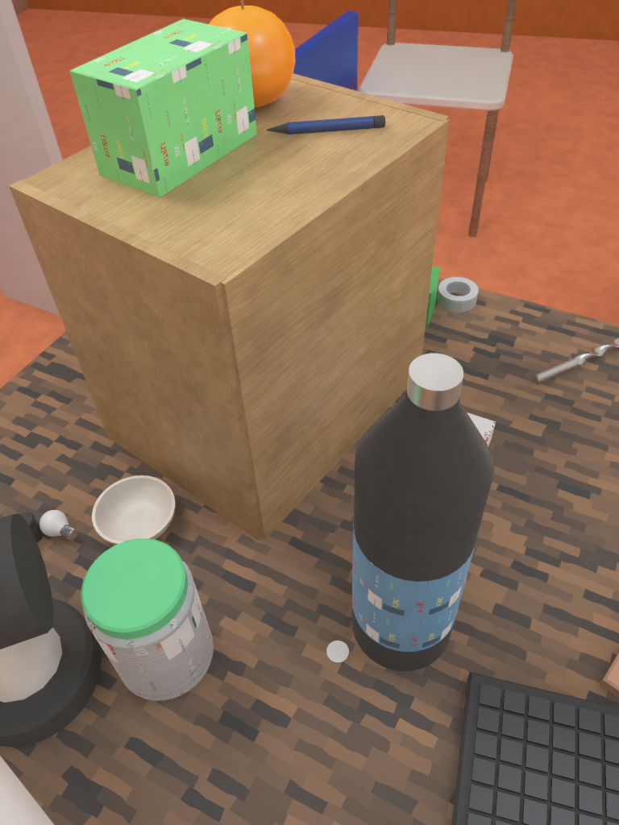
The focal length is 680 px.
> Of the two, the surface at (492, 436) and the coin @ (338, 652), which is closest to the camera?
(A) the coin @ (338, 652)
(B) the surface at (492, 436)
(A)
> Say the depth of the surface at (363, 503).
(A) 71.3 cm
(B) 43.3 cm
(B)
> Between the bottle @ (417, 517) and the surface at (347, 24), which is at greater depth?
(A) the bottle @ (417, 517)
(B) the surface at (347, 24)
(B)
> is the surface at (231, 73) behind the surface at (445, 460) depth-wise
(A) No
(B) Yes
(B)
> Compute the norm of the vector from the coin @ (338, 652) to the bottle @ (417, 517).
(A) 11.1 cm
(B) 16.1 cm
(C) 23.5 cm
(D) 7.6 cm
(C)
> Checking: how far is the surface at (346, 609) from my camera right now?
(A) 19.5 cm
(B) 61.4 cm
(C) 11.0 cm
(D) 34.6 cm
(B)
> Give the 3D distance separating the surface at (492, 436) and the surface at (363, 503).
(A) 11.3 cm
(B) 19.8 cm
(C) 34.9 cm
(C)
